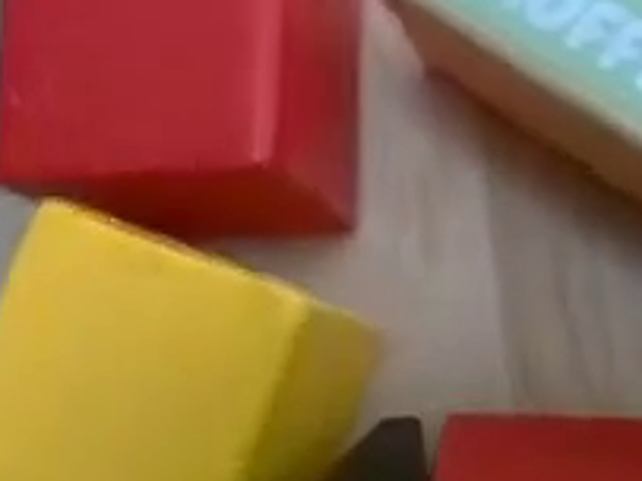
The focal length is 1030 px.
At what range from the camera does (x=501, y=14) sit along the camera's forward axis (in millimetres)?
85

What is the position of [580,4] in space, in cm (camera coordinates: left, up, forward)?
(-2.1, 1.9, 8.3)

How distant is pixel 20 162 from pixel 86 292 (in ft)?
0.05

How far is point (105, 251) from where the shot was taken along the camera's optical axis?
84 mm

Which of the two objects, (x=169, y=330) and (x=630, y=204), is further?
(x=630, y=204)

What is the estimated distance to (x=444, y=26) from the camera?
0.09 m

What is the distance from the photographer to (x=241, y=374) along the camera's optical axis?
8.0cm

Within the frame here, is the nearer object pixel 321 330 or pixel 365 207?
pixel 321 330

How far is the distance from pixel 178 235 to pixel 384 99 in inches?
1.03

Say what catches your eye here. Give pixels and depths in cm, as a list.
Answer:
- yellow block [102,450]: 8.1 cm

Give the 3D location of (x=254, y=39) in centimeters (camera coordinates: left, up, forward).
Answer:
(0.5, 1.7, 8.9)

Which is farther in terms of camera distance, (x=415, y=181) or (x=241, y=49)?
(x=415, y=181)

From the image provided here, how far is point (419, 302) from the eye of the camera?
10.7cm

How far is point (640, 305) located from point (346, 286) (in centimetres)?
3.1

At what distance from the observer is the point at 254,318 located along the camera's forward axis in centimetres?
8.0

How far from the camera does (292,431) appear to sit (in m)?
0.09

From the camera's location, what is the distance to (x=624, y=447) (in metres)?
0.09

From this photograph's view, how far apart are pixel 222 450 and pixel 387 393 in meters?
0.03
